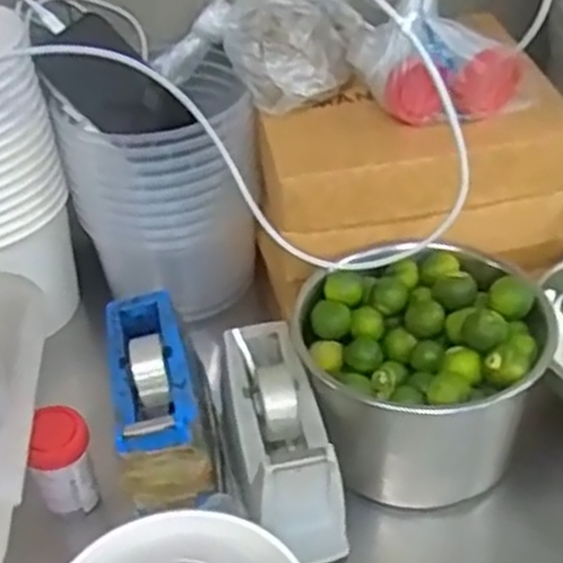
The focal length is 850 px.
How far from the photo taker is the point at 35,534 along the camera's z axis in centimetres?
53.3

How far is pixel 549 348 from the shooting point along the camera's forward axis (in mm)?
494

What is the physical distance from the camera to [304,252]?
57.6 cm

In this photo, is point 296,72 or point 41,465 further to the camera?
point 296,72

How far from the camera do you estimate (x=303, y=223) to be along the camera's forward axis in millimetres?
569

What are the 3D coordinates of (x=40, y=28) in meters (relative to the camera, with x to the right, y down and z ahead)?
(-0.174, -0.181, 0.621)

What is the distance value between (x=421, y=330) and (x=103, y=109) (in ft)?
1.407

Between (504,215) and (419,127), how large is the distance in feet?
0.271

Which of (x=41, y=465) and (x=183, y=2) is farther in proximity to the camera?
(x=183, y=2)

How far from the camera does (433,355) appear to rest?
20.58 inches

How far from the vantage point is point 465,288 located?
53.4cm

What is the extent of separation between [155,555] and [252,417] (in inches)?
4.51

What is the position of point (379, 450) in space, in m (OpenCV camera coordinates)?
(0.062, 0.107, 0.533)

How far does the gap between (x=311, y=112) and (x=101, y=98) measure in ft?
0.911

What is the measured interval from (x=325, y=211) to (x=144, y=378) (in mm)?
162

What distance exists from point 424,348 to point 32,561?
0.928 ft

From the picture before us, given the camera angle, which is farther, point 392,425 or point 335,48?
point 335,48

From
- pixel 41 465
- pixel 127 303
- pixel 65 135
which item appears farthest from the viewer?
pixel 65 135

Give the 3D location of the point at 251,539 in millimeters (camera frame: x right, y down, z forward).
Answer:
(-15, 132, 423)

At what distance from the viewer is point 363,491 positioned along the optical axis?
0.544 metres

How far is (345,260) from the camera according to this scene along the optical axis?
22.65 inches

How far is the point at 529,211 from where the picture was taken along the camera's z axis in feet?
1.935

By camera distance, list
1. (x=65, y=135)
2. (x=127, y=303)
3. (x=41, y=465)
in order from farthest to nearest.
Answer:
(x=65, y=135), (x=127, y=303), (x=41, y=465)
